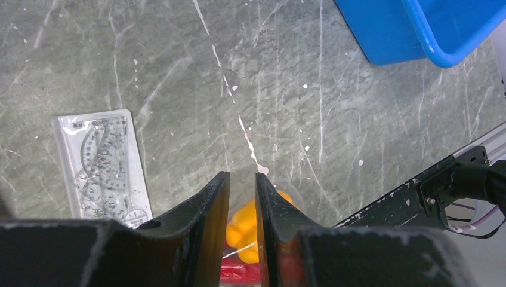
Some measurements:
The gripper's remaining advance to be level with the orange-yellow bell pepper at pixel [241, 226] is 31 millimeters.
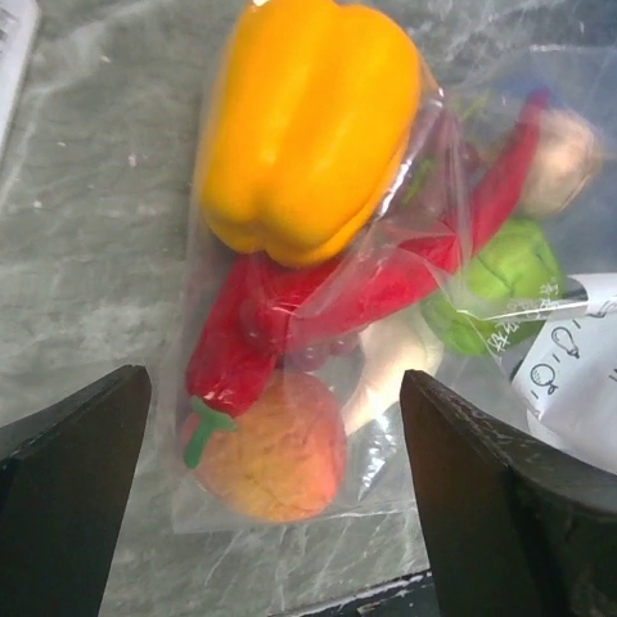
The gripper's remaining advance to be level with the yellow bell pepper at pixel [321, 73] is 83 millimeters.
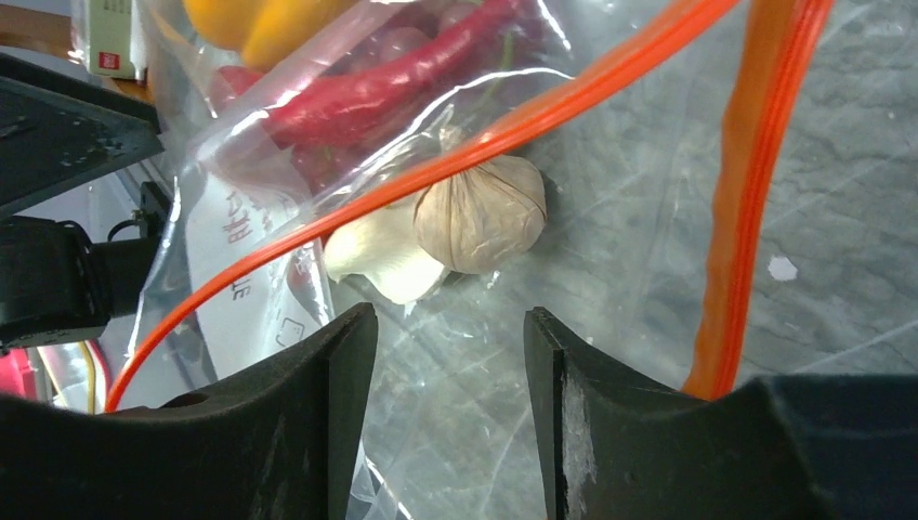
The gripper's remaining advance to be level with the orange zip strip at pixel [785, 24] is 46 millimeters.
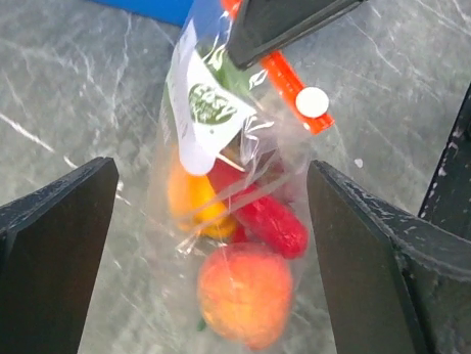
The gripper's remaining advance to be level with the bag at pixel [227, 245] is 41 millimeters.
